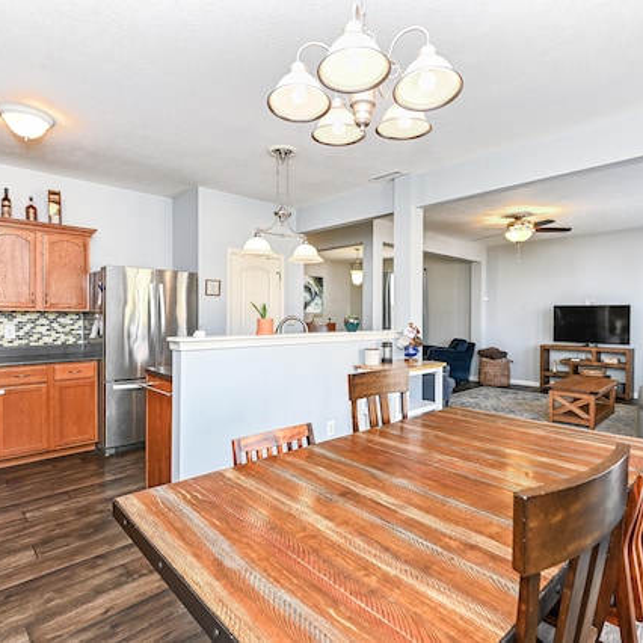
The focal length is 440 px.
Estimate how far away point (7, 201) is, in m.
3.992
